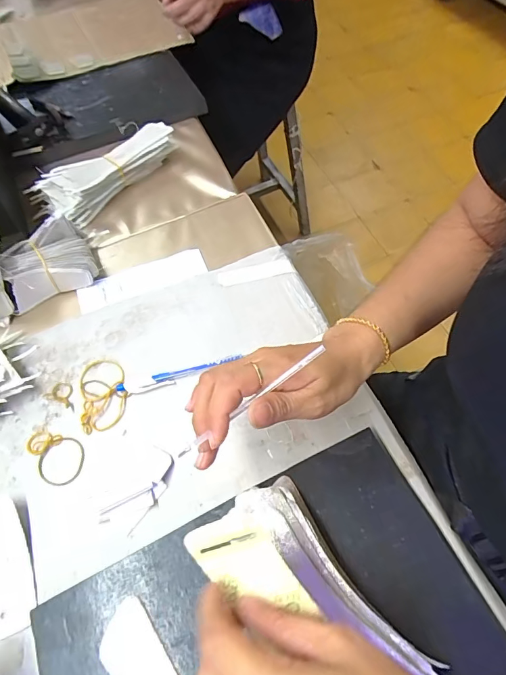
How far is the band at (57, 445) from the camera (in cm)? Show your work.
Edges: (60, 436), (60, 487)
Real size ≈ 4.7 cm
Apparent size = 487 - 436 = 51 px
Focal length ≈ 430 px
Depth = focal length · real size / apparent size = 430 · 4.7 / 51 = 39.6 cm
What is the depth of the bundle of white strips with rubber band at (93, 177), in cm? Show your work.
Edges: (50, 215), (163, 123)
Real size ≈ 19.7 cm
Apparent size = √((163 - 50)² + (215 - 123)²) = 146 px
Depth = focal length · real size / apparent size = 430 · 19.7 / 146 = 58.0 cm
